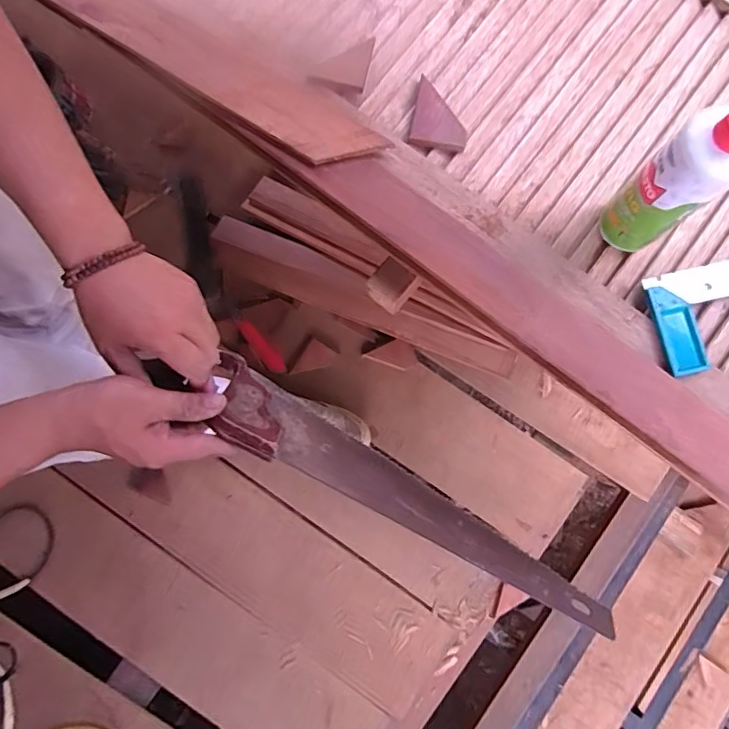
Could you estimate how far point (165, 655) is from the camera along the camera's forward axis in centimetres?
104.1

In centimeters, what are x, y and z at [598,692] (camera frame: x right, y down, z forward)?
(52.9, 73.6, 119.7)

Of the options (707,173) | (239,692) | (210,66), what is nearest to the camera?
(707,173)

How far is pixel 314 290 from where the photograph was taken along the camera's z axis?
3.459ft

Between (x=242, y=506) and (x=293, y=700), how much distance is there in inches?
14.36

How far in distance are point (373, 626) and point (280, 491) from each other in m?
0.31

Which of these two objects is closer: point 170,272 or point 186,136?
point 170,272

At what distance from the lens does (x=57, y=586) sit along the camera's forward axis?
3.473 ft

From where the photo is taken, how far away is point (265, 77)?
585 mm

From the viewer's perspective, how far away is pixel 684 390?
54.2 centimetres

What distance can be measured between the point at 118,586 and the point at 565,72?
1143mm

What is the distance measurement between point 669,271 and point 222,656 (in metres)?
1.00

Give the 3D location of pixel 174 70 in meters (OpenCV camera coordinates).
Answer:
(-0.211, -0.330, 0.588)

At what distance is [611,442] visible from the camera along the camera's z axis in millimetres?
1029

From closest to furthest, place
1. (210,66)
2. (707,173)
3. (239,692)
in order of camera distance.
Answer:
(707,173) → (210,66) → (239,692)

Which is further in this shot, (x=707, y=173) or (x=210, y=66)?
(x=210, y=66)

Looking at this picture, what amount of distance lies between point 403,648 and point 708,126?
3.201 feet

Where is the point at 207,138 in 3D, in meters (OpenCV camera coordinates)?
(-0.319, -0.464, 1.079)

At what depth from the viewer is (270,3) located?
62.7cm

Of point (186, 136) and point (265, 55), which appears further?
point (186, 136)

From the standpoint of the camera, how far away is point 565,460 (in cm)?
104.6

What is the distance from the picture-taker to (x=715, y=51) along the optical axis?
23.60 inches

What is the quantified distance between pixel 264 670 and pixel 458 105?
102.0 cm
